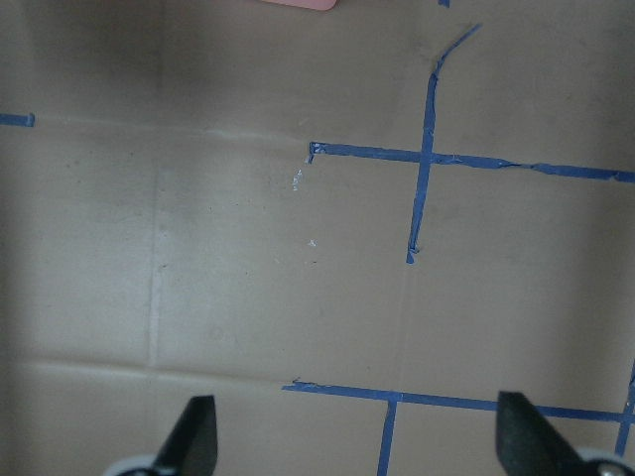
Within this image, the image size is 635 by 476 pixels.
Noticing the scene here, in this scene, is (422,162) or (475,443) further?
(475,443)

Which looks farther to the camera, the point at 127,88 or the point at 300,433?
the point at 300,433

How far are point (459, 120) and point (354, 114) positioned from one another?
3.88 inches

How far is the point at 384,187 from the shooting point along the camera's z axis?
440 mm

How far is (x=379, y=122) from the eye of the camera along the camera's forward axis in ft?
1.414

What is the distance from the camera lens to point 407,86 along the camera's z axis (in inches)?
16.76

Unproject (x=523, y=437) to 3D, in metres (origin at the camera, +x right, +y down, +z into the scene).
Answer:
(0.055, 0.056, 0.126)

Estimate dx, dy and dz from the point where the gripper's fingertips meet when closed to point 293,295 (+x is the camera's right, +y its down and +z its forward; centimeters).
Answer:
(-4.1, 0.0, 29.8)

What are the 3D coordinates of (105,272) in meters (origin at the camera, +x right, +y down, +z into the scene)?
(-0.218, 0.037, 0.458)

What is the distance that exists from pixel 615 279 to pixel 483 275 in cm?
12.9

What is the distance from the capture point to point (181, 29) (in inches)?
16.63

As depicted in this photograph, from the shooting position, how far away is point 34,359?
0.473m

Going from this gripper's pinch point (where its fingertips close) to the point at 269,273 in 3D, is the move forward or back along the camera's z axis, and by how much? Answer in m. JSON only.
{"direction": "forward", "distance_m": 0.295}

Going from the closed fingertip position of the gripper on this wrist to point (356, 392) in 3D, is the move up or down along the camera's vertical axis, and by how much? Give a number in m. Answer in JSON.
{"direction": "down", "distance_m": 0.102}

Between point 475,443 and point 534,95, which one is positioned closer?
point 534,95

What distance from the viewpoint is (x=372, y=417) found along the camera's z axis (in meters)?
0.475

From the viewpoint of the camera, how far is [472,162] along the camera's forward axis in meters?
0.435

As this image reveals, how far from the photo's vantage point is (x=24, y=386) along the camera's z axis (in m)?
0.478

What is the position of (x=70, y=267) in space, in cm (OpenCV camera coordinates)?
(-25.3, 3.2, 45.8)

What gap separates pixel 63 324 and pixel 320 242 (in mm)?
276

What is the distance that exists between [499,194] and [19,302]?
19.30 inches

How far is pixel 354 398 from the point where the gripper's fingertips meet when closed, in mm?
331

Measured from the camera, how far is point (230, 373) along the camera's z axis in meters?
0.471

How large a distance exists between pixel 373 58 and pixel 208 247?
0.783 feet

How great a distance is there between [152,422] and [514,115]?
1.562 ft
